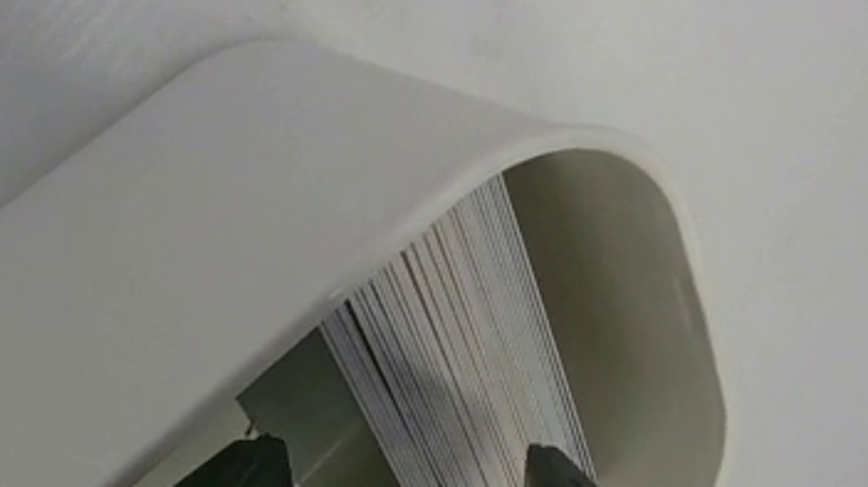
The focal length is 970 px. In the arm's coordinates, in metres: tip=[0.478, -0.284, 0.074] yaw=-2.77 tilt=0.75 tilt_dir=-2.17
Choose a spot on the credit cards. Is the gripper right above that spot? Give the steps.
Credit cards: at (458, 394)
Going straight down, the gripper lands at: (385, 443)
Offset right in the picture ≈ 0.014 m
Offset up in the picture ≈ 0.004 m
Picture right, in the arm's axes = (cos(yaw), sin(yaw)) = (cos(-2.77), sin(-2.77)) = (-0.932, -0.363)
Picture up, in the arm's axes = (-sin(yaw), cos(yaw)) = (0.363, -0.932)
Move = offset right * picture right + offset up * picture up = 0.014 * (-0.932, -0.363) + 0.004 * (0.363, -0.932) = (-0.012, -0.009) m
Goal = tip + move = (0.478, -0.284) + (-0.012, -0.009) = (0.466, -0.293) m
Distance to move = sqrt((-0.012)^2 + (-0.009)^2) = 0.015 m
Lined up (within 0.02 m)? 0.015 < 0.02, so yes
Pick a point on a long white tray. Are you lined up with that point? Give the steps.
Long white tray: at (72, 315)
Going straight down, the gripper lands at: (385, 443)
Offset right in the picture ≈ -0.040 m
Offset up in the picture ≈ 0.029 m
Picture right, in the arm's axes = (cos(yaw), sin(yaw)) = (cos(-2.77), sin(-2.77)) = (-0.932, -0.363)
Picture up, in the arm's axes = (-sin(yaw), cos(yaw)) = (0.363, -0.932)
Move = offset right * picture right + offset up * picture up = -0.040 * (-0.932, -0.363) + 0.029 * (0.363, -0.932) = (0.048, -0.013) m
Goal = tip + move = (0.478, -0.284) + (0.048, -0.013) = (0.526, -0.297) m
Distance to move = sqrt(0.048^2 + (-0.013)^2) = 0.050 m
Lined up (within 0.02 m)? 0.050 >= 0.02, so no
